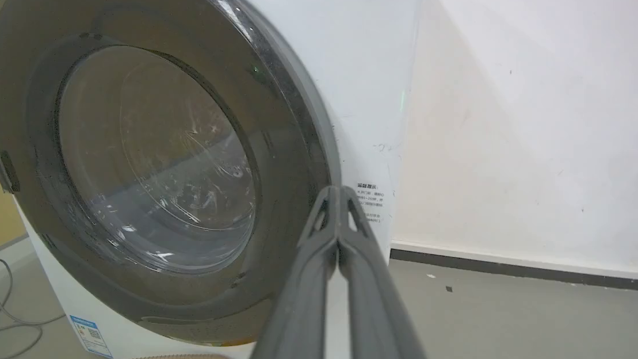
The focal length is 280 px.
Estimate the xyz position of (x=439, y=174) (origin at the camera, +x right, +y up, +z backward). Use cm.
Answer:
(34.4, 1.5, -79.0)

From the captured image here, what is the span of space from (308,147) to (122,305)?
402mm

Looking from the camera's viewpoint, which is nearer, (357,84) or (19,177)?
(357,84)

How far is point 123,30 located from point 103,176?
246 mm

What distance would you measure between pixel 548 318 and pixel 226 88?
37.18 inches

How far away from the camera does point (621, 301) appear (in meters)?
0.739

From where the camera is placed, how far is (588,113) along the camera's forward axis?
639mm

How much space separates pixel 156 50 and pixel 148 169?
8.25 inches

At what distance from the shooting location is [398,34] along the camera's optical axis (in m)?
0.241

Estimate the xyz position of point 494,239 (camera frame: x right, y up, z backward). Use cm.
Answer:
(53.1, -18.1, -82.5)

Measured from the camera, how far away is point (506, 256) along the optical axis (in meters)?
0.837

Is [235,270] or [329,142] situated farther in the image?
[235,270]

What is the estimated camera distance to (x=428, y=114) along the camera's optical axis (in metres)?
0.735

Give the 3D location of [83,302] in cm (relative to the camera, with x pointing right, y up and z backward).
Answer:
(-43.8, -22.9, -52.5)

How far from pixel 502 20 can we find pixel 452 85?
17.2 centimetres

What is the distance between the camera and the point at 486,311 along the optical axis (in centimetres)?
73.6

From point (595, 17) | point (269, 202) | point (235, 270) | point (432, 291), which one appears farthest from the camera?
point (432, 291)

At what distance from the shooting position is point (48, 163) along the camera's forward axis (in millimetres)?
398

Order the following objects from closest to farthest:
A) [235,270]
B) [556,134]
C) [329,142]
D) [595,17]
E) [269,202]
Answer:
1. [329,142]
2. [269,202]
3. [235,270]
4. [595,17]
5. [556,134]

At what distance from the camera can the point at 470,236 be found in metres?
0.840

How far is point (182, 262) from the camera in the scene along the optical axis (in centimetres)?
42.4

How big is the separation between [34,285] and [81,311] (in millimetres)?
503

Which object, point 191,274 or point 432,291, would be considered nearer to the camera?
point 191,274
